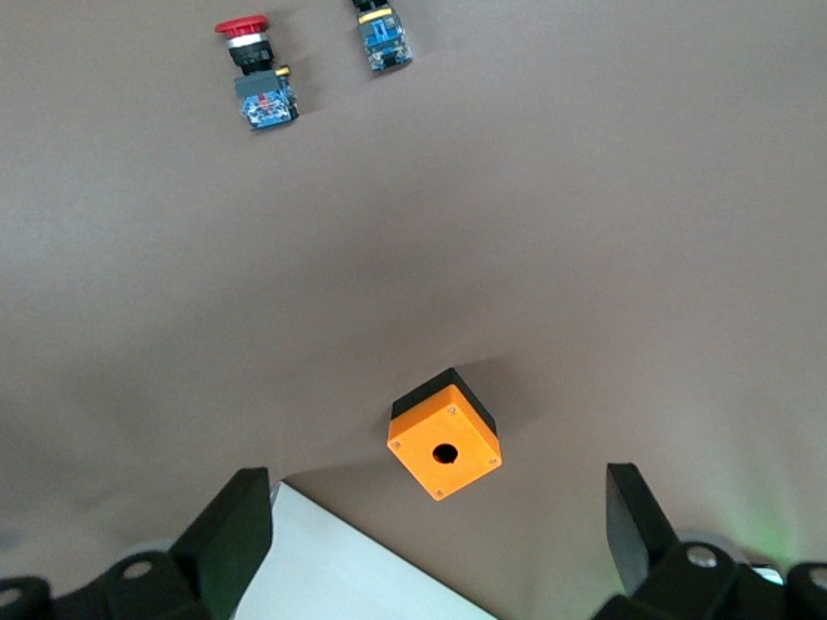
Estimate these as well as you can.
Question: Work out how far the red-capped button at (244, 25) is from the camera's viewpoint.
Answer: 404 millimeters, roughly.

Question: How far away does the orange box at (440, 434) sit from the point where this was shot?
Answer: Maybe 489 millimeters.

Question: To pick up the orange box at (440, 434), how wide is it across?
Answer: Roughly 89 millimeters.

